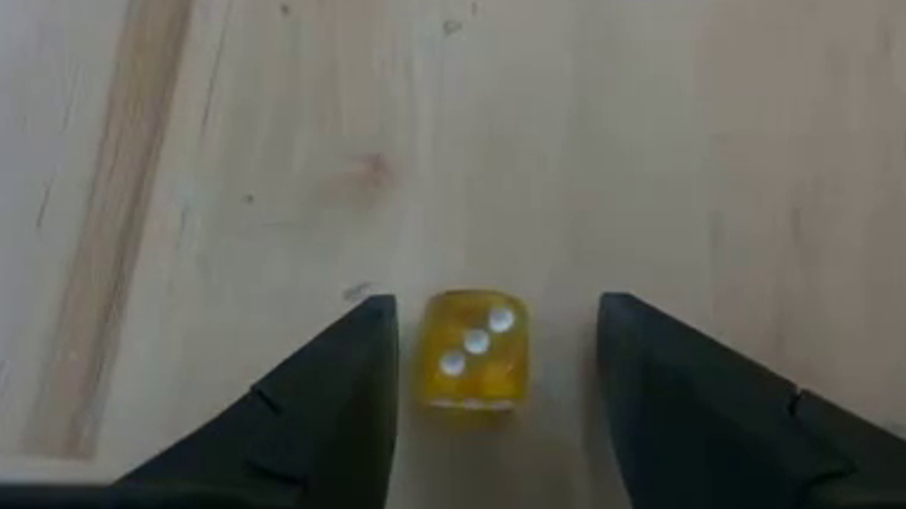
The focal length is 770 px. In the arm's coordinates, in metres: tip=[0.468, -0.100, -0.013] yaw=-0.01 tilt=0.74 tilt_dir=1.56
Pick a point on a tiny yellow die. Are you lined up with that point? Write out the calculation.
Tiny yellow die: pixel (475, 345)
Spot straight below the gripper: (504, 321)
Gap right in the picture ≈ -0.005 m
Gap up in the picture ≈ -0.004 m
Picture right, in the arm's axes = (cos(yaw), sin(yaw)) = (cos(-0.01), sin(-0.01)) = (1.000, -0.010)
Picture up, in the arm's axes = (-sin(yaw), cos(yaw)) = (0.010, 1.000)
Move = gap right · picture right + gap up · picture up = -0.005 · (1.000, -0.010) + (-0.004) · (0.010, 1.000) = (-0.005, -0.004) m
Target = tip + move = (0.468, -0.100) + (-0.005, -0.004) = (0.463, -0.104) m
Length of the move = √((-0.005)² + (-0.004)²) = 0.006 m
Lined up (within 0.02 m)? 0.006 < 0.02, so yes
